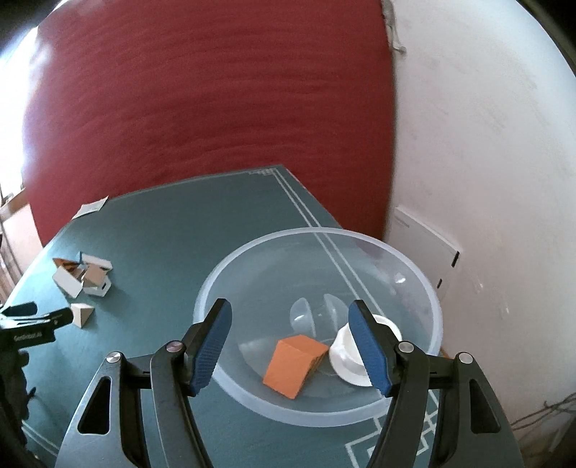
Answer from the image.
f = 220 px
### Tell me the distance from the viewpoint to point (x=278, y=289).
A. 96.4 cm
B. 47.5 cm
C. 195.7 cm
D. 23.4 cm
D

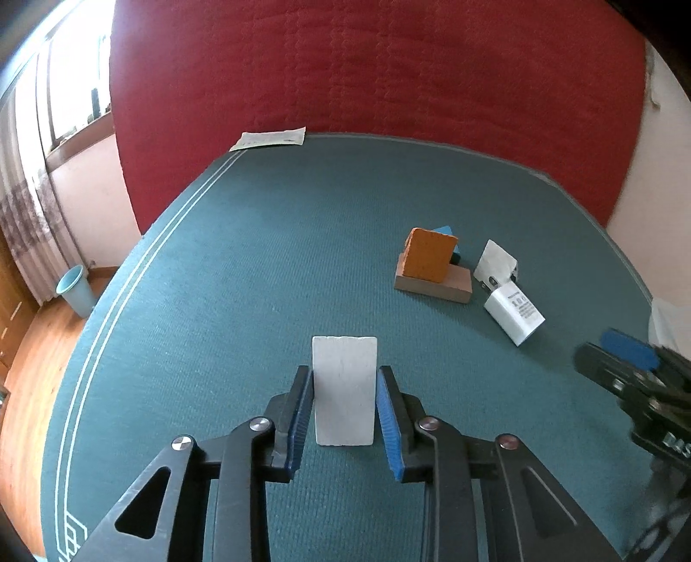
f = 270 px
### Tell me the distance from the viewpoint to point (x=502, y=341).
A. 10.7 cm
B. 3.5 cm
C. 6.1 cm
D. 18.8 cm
D

